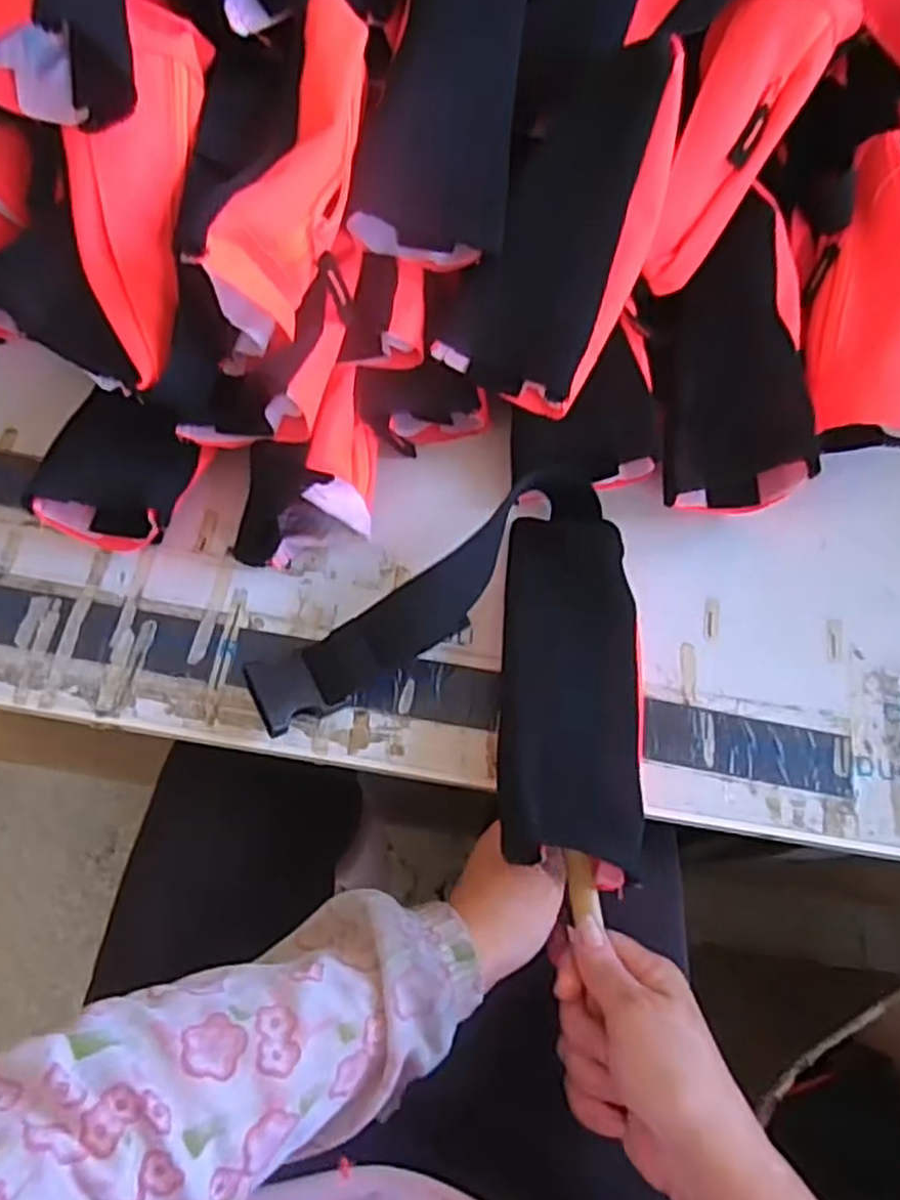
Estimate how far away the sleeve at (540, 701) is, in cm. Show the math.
Opposite edges: (529, 474), (529, 864)
True size: about 23.8 cm
Size in the image = 864 - 474 = 390 px
Focal length: about 770 px
Distance from the camera = focal length * true size / size in the image = 770 * 23.8 / 390 = 47.0 cm
